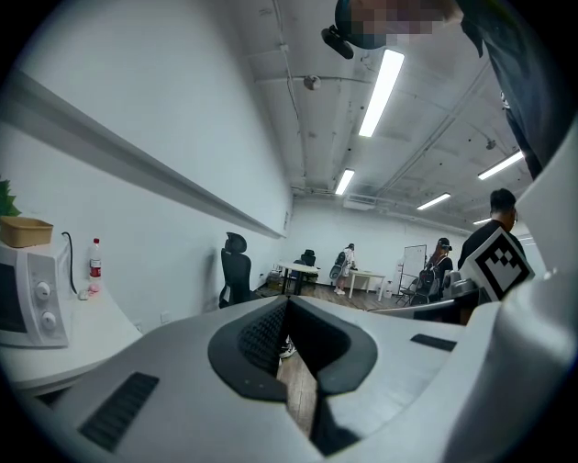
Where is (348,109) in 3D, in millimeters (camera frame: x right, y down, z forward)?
(942, -1911, 1642)

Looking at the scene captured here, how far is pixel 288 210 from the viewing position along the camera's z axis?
14.704 feet

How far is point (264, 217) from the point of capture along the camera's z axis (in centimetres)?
244.0

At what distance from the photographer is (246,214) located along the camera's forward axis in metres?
1.79

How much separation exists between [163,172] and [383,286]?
506.3 centimetres

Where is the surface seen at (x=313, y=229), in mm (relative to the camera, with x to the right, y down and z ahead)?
(864, -82, 4838)

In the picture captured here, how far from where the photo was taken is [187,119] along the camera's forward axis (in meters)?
0.63

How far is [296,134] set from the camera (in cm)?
217.4

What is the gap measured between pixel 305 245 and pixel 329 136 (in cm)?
344.6

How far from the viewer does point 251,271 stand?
8.557 feet

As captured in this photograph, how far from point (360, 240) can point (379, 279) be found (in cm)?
151.7

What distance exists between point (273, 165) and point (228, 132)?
1.44m

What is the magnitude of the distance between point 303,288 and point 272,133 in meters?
3.96

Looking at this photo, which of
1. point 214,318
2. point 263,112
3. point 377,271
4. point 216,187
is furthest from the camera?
point 377,271

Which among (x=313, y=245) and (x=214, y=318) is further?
(x=313, y=245)

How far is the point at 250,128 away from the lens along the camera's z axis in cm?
142.2

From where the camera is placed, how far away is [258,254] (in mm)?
2806

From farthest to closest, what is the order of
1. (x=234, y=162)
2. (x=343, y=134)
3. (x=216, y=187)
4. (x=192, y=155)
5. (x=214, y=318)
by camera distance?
(x=343, y=134)
(x=234, y=162)
(x=216, y=187)
(x=192, y=155)
(x=214, y=318)

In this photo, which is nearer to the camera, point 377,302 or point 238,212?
point 238,212

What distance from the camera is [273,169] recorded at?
2.52m

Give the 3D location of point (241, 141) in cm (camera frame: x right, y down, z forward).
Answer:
(-52.3, -100.9, 131.9)

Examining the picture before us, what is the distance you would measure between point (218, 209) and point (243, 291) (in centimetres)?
90.8

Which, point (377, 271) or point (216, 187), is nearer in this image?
point (216, 187)
